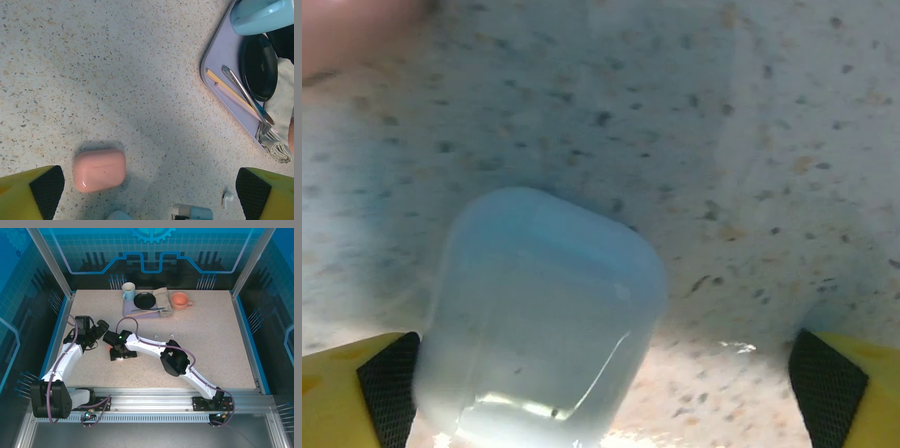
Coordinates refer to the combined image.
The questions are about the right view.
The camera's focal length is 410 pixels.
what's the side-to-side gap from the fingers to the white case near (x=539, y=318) That's 0.013 m left.
